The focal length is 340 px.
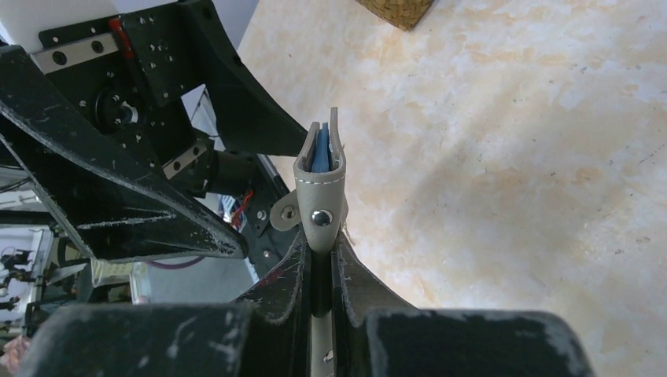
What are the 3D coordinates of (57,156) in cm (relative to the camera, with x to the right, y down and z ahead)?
(-12.0, -1.5, 14.6)

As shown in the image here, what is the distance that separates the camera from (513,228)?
24.7cm

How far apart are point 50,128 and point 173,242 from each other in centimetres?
6.7

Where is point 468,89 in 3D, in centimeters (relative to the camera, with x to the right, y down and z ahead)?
(11.4, -8.6, 28.7)

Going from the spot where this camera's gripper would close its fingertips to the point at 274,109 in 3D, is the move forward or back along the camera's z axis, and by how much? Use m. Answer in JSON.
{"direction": "forward", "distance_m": 0.069}

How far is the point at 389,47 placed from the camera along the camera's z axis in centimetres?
35.9

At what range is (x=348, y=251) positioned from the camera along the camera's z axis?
116 mm

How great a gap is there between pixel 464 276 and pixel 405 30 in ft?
0.80

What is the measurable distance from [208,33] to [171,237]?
0.415ft

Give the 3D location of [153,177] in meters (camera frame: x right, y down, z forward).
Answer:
(-0.078, -0.006, 0.146)

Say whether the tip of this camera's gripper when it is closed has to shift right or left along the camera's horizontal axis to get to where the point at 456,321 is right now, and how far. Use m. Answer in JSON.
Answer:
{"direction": "right", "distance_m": 0.016}

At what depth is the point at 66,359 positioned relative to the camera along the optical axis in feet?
0.10

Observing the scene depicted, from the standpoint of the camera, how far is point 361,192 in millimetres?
359

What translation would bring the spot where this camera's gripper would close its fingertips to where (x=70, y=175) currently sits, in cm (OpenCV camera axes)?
(-11.4, -2.7, 0.2)

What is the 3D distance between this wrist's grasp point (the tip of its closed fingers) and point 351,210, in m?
0.22

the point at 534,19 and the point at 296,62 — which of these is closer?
the point at 534,19

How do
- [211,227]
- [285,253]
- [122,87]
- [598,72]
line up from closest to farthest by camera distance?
[211,227] → [122,87] → [598,72] → [285,253]

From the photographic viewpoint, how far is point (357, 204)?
1.183ft

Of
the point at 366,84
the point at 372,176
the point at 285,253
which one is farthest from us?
the point at 285,253

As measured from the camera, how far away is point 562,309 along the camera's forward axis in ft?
0.71

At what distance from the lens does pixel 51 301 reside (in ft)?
7.82

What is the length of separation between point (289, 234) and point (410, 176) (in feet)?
0.60

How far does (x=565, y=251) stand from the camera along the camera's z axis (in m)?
0.22

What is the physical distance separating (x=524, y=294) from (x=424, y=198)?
0.354 feet

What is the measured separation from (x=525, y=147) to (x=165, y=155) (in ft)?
0.83

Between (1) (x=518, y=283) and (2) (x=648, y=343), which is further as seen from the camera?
(1) (x=518, y=283)

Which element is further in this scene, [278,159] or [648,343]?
[278,159]
